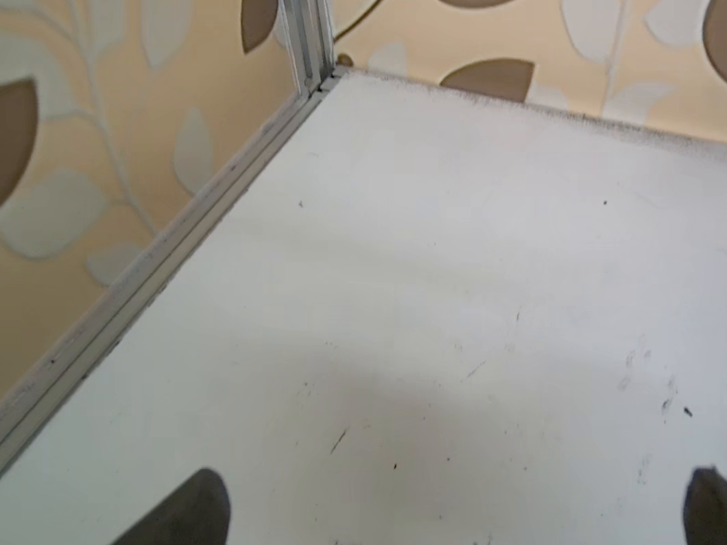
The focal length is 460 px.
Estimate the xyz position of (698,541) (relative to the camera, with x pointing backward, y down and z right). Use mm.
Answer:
(-81, 49, 65)

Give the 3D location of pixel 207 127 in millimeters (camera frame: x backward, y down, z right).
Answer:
(-437, -122, -133)

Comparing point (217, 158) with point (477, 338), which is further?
point (217, 158)

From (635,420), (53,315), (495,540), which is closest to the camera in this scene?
(495,540)

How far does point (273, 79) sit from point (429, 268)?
0.298m

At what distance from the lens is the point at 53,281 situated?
1.153 ft

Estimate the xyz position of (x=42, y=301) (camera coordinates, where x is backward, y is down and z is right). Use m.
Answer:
(-0.348, 0.015, -0.199)

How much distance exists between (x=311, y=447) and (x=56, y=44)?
0.265m

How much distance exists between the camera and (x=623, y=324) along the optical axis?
272 millimetres

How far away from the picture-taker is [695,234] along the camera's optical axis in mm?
309

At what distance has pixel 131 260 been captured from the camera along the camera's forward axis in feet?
1.318

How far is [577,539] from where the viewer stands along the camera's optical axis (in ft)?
0.687

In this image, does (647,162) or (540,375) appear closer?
(540,375)

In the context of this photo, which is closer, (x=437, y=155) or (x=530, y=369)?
(x=530, y=369)

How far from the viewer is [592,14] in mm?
375

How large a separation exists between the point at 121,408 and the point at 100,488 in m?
0.038

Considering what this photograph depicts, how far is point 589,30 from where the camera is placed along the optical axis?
1.260 feet

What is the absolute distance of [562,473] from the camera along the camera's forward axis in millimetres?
227

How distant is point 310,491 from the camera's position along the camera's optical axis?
24.1 cm

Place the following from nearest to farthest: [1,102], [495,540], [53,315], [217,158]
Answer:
[495,540] < [1,102] < [53,315] < [217,158]

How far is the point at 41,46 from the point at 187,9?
0.385 ft

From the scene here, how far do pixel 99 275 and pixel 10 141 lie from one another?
106 millimetres

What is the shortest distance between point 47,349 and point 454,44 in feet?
1.341
